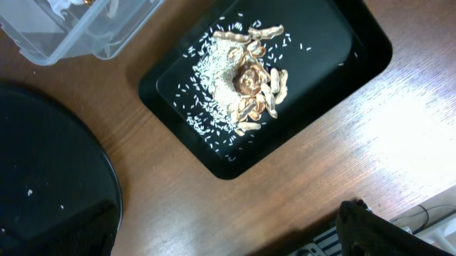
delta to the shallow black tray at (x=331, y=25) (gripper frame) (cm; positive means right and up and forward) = +13.0, +6.8, +24.3
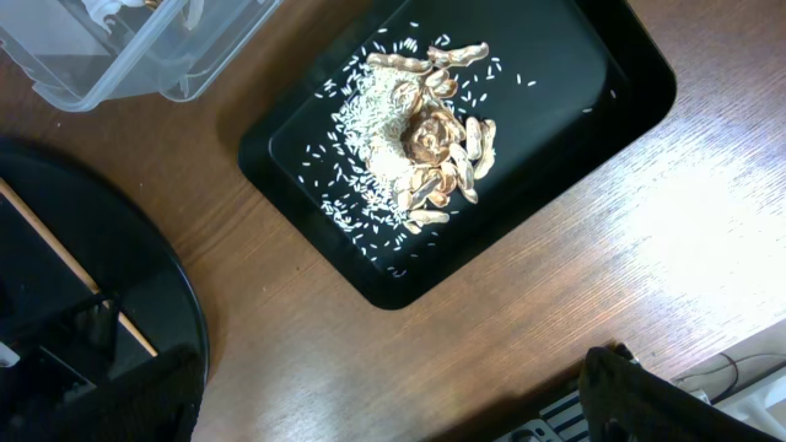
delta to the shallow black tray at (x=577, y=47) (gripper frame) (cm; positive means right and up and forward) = +13.5, +6.6, +24.2
